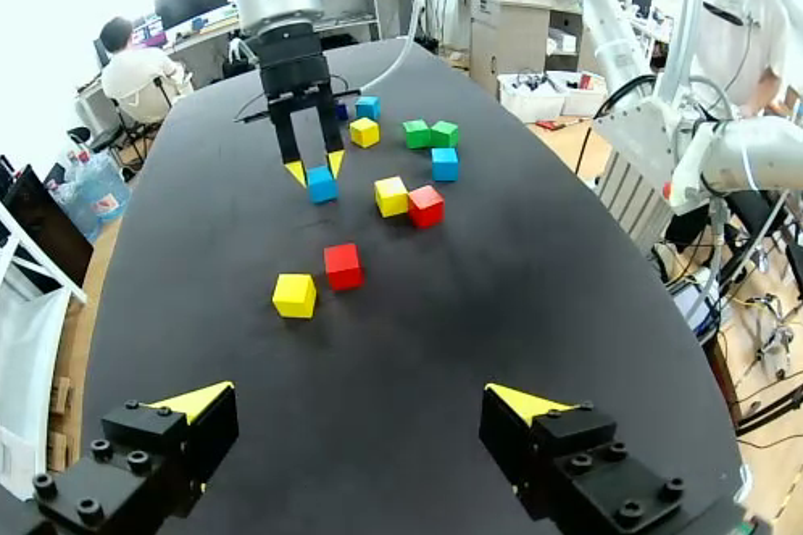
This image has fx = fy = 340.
Query: With only rightward moves allowed in the camera's view, which of the blue cube at (444, 157) or the yellow cube at (297, 290) should be moved to close the gap between them?
Result: the yellow cube
Query: A person faces the camera. To push the blue cube at (444, 157) toward the yellow cube at (297, 290), which way should they slide it, their right or left?
Result: right
